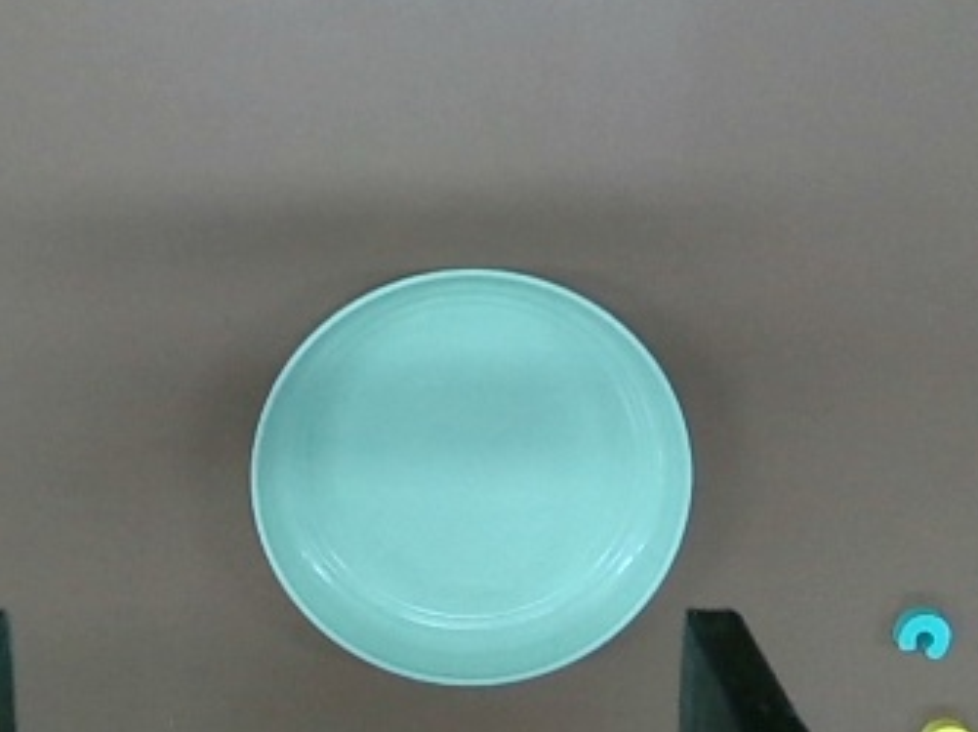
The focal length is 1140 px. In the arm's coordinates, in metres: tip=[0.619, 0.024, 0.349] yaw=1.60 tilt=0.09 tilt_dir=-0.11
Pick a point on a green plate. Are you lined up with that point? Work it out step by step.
Green plate: at (472, 481)
Where the gripper would land: (409, 200)
Error right in the image ≈ 0.027 m
Error up in the image ≈ -0.133 m
Image right, in the arm's axes = (cos(yaw), sin(yaw)) = (cos(1.60), sin(1.60)) = (-0.029, 1.000)
Image up, in the arm's axes = (-sin(yaw), cos(yaw)) = (-1.000, -0.029)
Move = error right × image right + error up × image up = 0.027 × (-0.029, 1.000) + (-0.133) × (-1.000, -0.029) = (0.132, 0.031) m
Goal = tip + move = (0.619, 0.024) + (0.132, 0.031) = (0.751, 0.055) m
Length of the move = √(0.132² + 0.031²) = 0.136 m
Lined up (within 0.02 m)? 0.136 ≥ 0.02, so no
